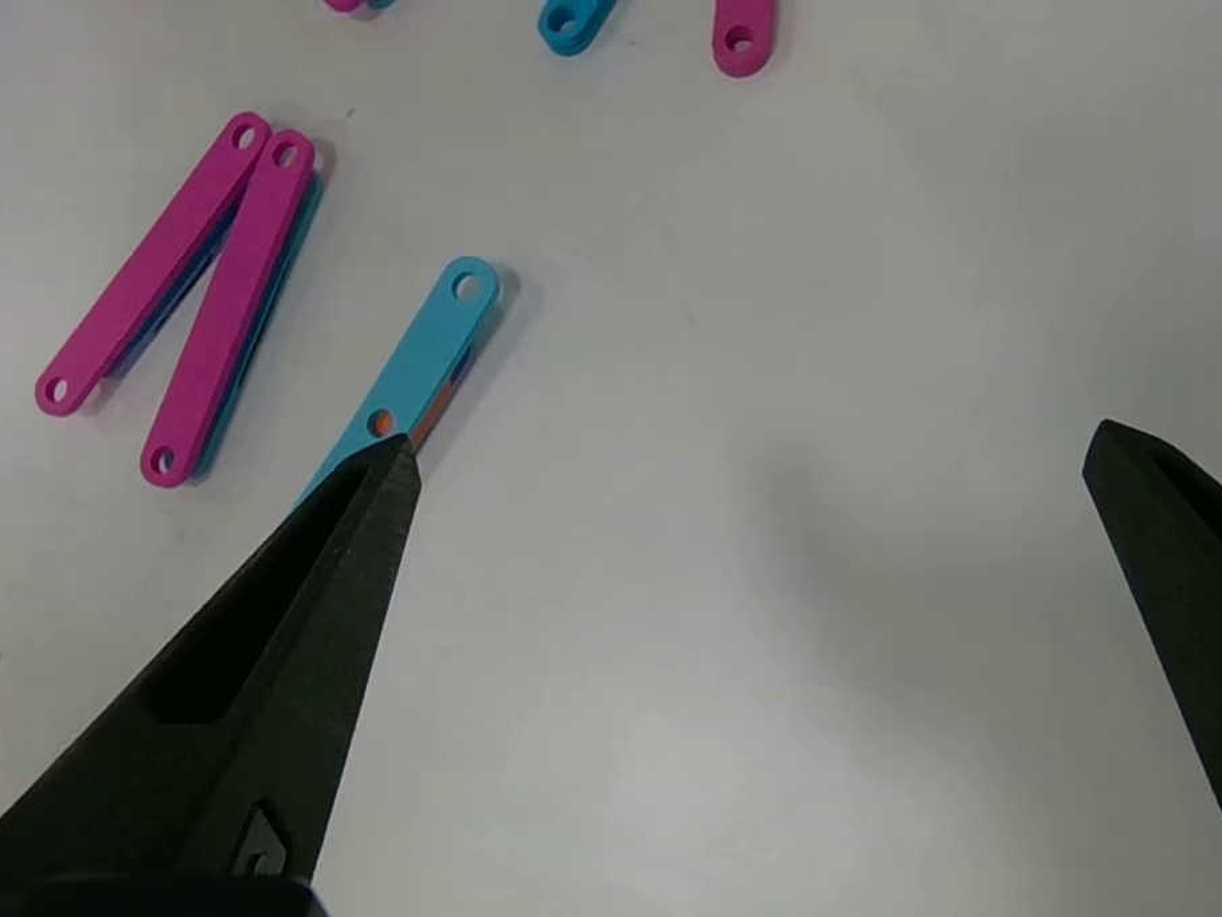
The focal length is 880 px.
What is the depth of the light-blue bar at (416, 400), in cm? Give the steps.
Actual size ~ 2.2 cm
Edges: (379, 377), (440, 416)
Size in pixels = sqrt((440 - 379)**2 + (416 - 377)**2) = 72 px
Depth = focal length * actual size / size in pixels = 880 * 2.2 / 72 = 26.9 cm
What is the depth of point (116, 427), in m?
0.31
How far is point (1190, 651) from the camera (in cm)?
9.8
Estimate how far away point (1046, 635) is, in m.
0.22
